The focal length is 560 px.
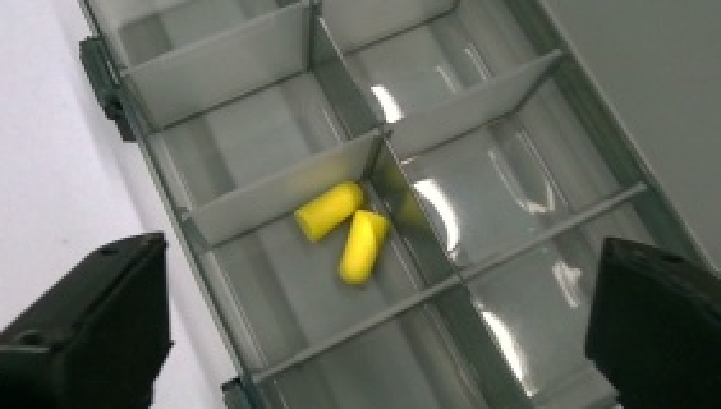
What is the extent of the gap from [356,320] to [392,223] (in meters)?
0.036

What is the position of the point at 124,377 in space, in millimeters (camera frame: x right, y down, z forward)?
(-34, 25, 76)

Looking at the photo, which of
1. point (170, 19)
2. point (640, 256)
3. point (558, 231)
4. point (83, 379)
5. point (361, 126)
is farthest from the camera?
point (170, 19)

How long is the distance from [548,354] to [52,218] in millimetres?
179

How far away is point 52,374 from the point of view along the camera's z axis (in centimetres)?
5.9

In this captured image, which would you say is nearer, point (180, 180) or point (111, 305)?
point (111, 305)

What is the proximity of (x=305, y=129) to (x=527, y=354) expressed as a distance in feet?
0.367

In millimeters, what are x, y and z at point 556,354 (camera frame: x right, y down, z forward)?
(67, 52, 194)

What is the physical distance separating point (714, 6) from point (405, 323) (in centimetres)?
18.3

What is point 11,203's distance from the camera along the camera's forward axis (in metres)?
0.188

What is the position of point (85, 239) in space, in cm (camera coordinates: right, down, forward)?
(-9.6, 1.2, 18.8)

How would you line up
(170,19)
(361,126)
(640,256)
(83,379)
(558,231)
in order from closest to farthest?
(83,379)
(640,256)
(558,231)
(361,126)
(170,19)

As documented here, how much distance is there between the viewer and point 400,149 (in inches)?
7.52

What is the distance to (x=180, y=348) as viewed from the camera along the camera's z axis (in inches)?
7.15

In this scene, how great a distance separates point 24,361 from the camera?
59mm

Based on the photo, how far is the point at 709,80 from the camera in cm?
22.8

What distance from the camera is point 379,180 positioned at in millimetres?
188

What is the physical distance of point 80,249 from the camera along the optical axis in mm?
187

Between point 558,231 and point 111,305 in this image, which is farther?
point 558,231

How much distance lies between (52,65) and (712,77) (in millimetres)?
256

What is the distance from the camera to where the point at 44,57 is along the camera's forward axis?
20.5cm

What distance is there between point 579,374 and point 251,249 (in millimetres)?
120

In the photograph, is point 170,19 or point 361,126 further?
point 170,19
